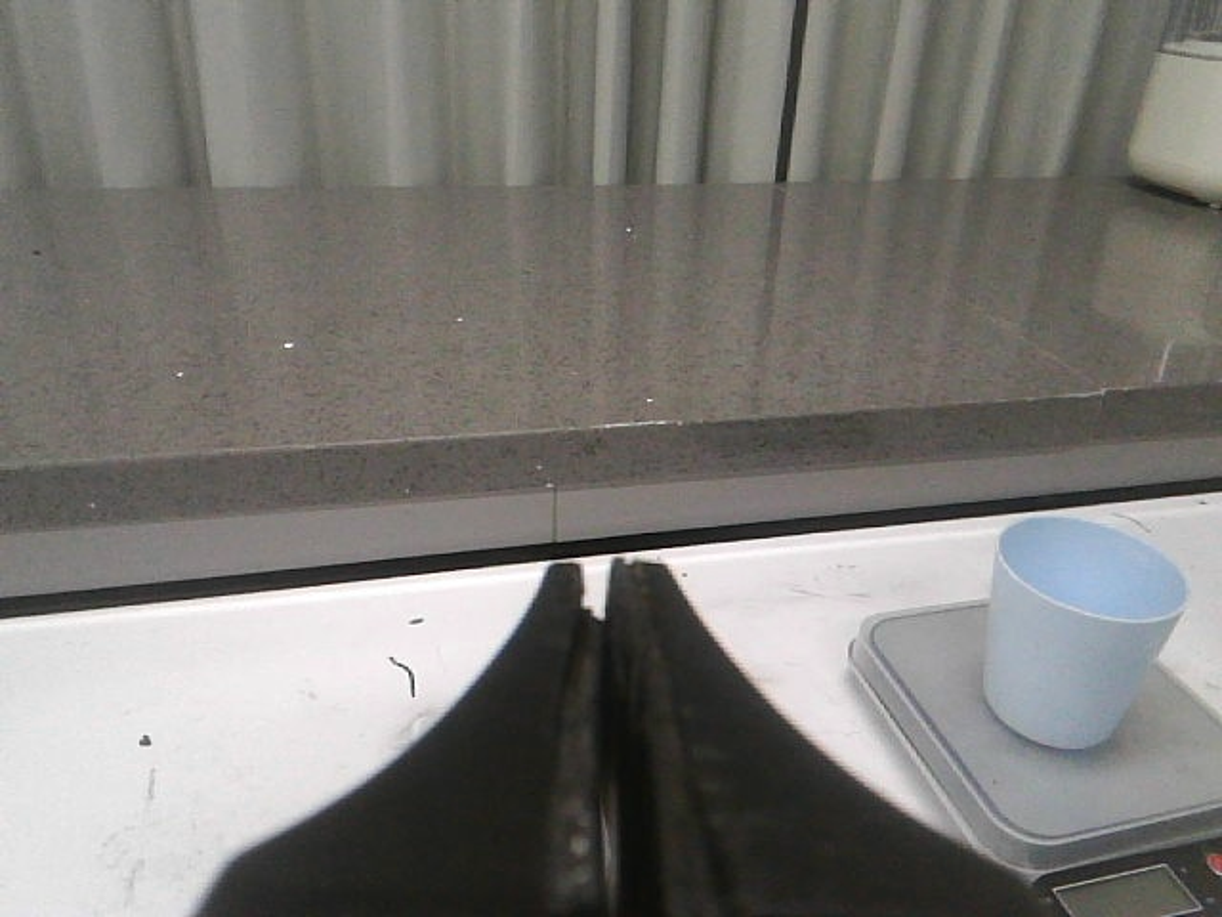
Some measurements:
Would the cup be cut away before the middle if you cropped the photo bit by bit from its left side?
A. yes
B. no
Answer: B
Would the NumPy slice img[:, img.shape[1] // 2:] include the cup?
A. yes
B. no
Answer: A
